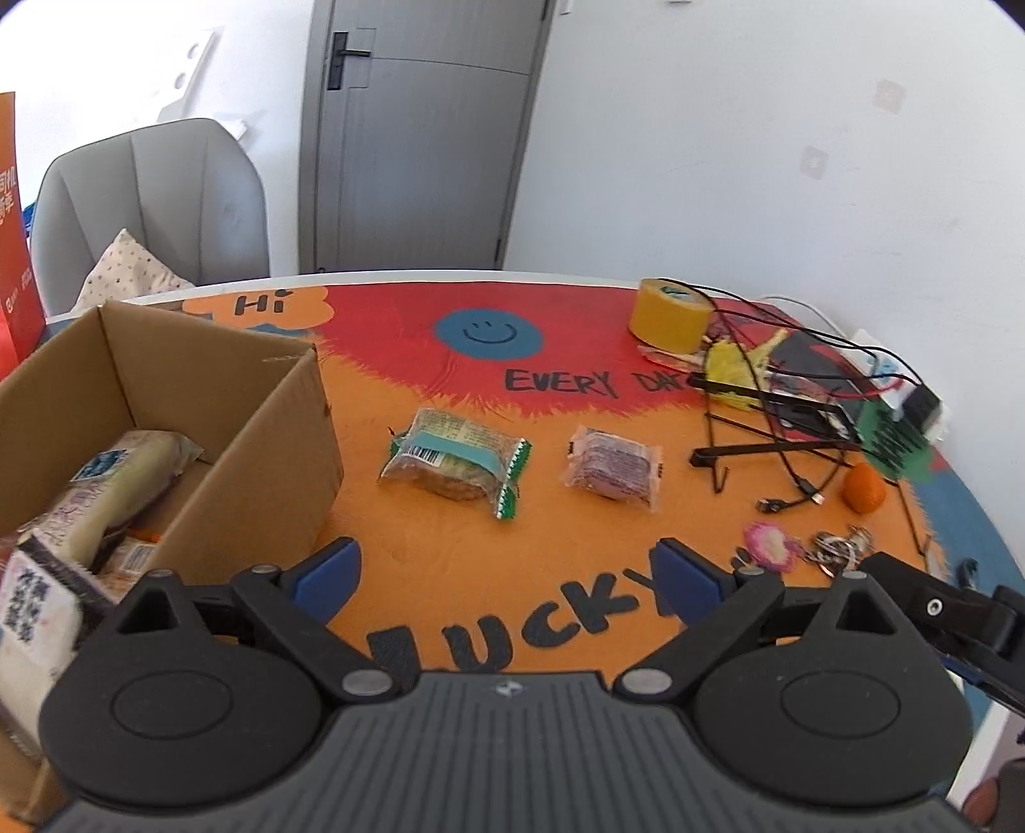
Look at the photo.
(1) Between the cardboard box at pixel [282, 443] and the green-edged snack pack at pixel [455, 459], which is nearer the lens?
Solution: The cardboard box
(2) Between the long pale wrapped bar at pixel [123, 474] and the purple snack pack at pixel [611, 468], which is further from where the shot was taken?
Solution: The purple snack pack
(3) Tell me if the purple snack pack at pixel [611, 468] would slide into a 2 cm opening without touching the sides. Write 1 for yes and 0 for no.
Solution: 0
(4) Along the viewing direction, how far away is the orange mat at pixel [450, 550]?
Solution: About 23.4 cm
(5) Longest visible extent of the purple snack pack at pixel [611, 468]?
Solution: About 5.9 cm
